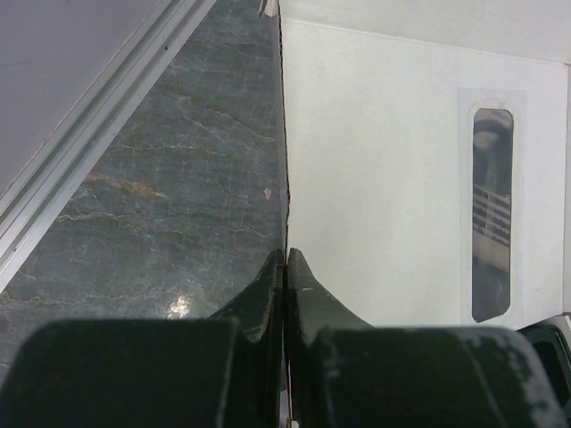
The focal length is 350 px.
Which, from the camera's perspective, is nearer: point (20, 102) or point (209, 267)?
point (209, 267)

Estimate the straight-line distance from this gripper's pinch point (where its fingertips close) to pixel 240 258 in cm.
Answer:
17.3

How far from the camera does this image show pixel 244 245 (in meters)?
0.319

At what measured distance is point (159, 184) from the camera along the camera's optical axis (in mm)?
318

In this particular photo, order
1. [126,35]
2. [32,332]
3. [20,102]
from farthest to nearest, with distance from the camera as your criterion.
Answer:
[126,35] → [20,102] → [32,332]

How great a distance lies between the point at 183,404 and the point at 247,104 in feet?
1.154

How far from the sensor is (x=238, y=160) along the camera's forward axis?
0.339m

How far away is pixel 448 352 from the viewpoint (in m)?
0.033

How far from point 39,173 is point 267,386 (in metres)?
0.347

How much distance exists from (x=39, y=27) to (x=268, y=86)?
240 mm

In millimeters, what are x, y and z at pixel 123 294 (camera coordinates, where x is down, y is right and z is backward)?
(66, -139, -289)

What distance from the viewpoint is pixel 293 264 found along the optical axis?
0.128 meters

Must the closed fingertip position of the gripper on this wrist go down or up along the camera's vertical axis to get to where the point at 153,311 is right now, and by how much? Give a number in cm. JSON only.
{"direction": "down", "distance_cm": 6.2}

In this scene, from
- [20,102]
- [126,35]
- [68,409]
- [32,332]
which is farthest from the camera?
[126,35]

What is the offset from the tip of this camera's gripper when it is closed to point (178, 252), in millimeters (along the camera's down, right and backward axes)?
(14, -96, -157)

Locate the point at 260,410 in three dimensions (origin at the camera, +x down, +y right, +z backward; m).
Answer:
(0.036, -0.005, -0.063)

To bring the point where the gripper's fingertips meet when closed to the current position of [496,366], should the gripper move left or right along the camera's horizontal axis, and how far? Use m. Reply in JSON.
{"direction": "right", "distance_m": 0.021}

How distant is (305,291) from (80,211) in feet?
0.900

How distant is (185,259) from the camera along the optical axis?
12.04 inches

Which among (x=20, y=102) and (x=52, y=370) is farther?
(x=20, y=102)

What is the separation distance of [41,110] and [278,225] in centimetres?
25.3

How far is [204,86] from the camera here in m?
0.352

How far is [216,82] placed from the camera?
355mm

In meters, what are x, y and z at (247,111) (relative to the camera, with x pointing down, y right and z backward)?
(-0.106, -0.043, -0.354)

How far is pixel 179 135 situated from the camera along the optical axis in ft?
1.096

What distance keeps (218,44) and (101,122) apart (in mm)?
144

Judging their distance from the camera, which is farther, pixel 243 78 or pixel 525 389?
pixel 243 78
